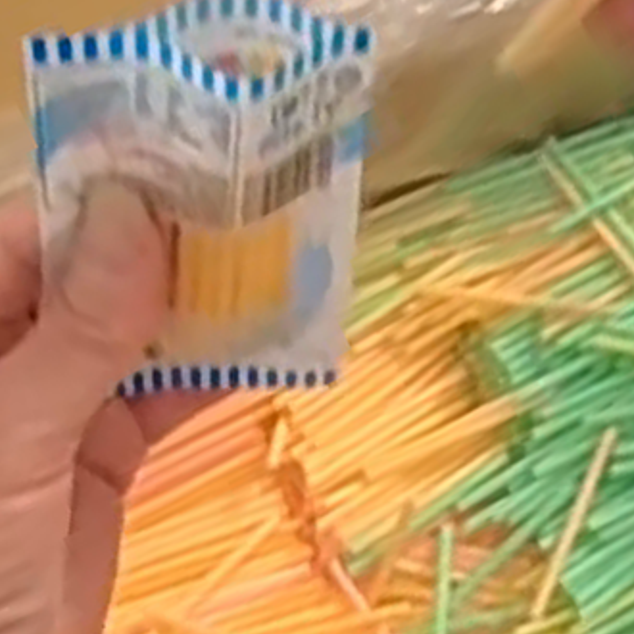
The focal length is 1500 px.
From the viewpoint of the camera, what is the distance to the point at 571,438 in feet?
1.476

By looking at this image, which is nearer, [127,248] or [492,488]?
[127,248]

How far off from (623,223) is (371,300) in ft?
0.267

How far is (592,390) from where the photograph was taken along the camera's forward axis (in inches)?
17.93

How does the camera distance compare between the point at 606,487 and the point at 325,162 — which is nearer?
the point at 325,162

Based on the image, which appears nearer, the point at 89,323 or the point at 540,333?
the point at 89,323

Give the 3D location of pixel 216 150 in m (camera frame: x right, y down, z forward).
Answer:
(-0.018, -0.030, 0.271)

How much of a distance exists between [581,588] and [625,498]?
0.030 metres

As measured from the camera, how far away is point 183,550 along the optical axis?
44.5 centimetres

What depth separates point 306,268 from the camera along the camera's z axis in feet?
1.019

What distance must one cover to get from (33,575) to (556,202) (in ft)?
0.800

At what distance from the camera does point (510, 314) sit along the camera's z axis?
18.17 inches

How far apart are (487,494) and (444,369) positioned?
4.3cm

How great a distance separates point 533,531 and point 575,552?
0.057 feet

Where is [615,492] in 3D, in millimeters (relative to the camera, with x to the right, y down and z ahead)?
(88, 52, 440)

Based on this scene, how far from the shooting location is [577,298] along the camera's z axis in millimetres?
459

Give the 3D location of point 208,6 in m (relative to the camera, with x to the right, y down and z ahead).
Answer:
(-0.019, -0.054, 0.269)

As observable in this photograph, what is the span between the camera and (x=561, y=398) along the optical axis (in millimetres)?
456

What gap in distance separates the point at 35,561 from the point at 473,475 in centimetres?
19.6

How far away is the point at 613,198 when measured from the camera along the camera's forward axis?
47.2cm

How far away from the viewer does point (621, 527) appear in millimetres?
436
